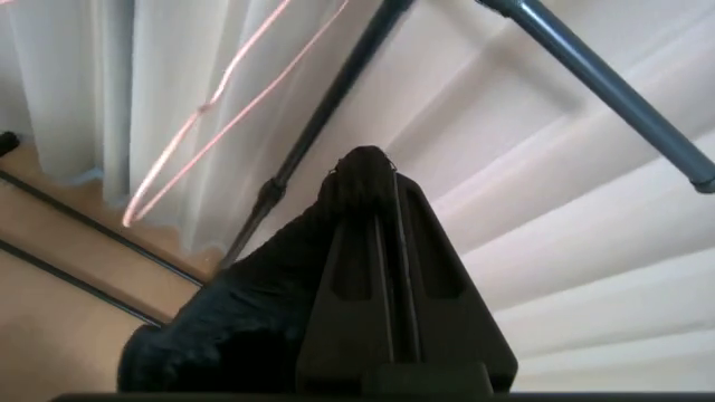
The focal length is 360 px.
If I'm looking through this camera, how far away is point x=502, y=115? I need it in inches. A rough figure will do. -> 21
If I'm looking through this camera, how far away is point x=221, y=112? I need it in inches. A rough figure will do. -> 27
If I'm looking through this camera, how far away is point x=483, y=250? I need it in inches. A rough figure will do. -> 29
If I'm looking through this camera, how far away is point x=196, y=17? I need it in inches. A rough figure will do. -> 24
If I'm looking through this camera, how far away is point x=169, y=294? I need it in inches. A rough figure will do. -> 45
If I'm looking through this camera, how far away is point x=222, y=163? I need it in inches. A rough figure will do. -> 33
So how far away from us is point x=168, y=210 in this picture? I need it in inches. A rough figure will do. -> 47
